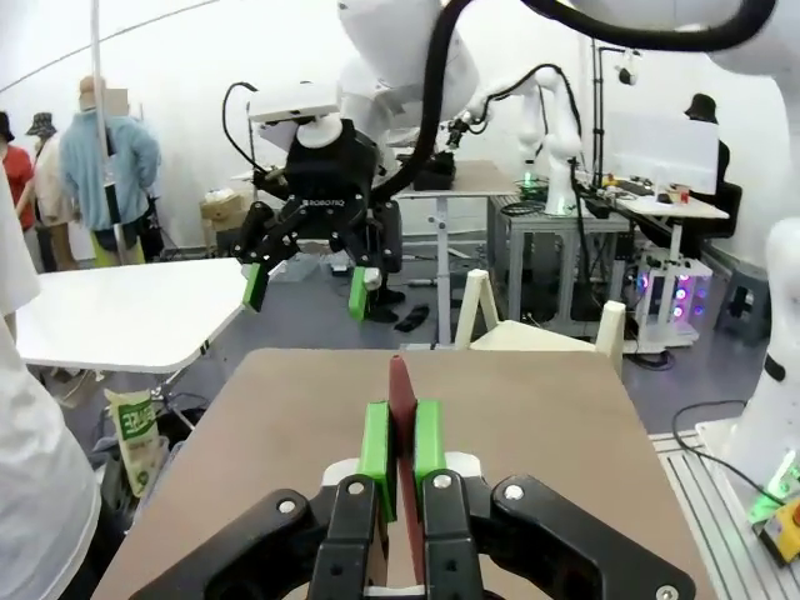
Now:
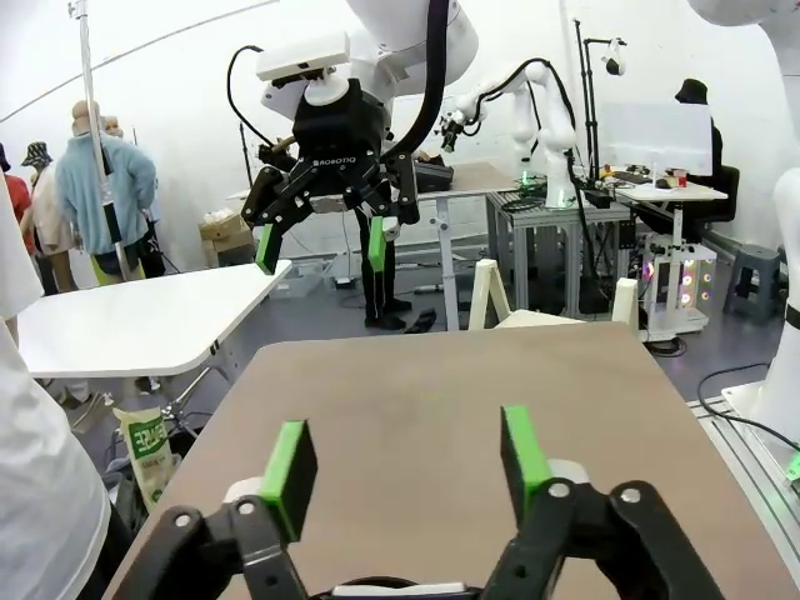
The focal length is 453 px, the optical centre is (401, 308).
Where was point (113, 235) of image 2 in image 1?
[112, 216]
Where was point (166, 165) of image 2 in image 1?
[171, 140]
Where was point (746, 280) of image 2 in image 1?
[740, 299]
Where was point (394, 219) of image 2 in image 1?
[376, 270]
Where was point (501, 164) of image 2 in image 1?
[505, 163]
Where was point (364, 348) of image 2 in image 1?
[349, 361]
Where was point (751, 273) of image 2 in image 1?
[746, 291]
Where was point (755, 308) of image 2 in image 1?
[747, 327]
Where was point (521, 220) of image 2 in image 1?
[520, 225]
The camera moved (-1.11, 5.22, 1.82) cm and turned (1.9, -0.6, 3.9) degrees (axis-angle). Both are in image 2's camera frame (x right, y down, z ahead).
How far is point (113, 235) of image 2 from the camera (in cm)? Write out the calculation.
Same point in image 1: (112, 216)
Lens distortion: too large to triangulate
Estimated depth: about 152.5 cm
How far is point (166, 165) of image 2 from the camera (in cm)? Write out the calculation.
Same point in image 1: (171, 140)
Lens distortion: too large to triangulate
Estimated depth: about 386.9 cm
